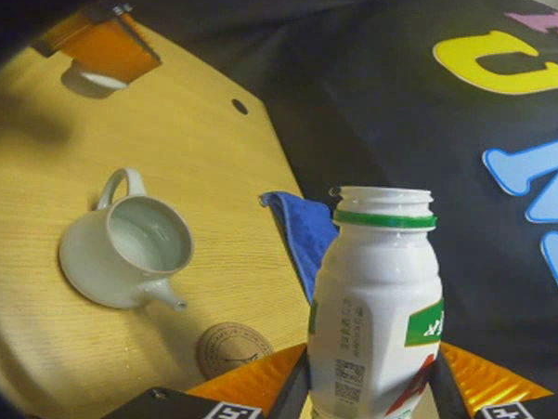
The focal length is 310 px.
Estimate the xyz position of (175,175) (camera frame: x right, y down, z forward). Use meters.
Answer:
(-0.104, -0.041, 0.291)

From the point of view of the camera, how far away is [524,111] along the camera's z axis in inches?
16.59

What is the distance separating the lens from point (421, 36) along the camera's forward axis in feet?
1.873

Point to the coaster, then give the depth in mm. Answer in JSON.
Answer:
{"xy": [234, 349], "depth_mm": 213}

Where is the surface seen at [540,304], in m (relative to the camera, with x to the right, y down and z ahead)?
(0.404, 0.154, 0.326)

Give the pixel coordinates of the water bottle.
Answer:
[374, 317]

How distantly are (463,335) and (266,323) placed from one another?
0.352 metres

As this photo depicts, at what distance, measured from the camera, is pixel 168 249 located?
17.9 cm

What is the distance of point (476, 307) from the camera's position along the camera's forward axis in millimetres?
390

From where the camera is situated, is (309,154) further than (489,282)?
Yes

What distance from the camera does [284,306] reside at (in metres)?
0.301

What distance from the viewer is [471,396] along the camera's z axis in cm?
6.6

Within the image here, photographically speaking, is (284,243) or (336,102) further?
(336,102)

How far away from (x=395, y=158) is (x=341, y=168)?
4.37 inches

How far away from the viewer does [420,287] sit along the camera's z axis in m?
0.092

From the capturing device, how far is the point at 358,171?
0.581 metres

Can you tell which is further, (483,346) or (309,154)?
(309,154)

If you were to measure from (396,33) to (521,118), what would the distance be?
0.384m

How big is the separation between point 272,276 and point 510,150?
1.529 feet
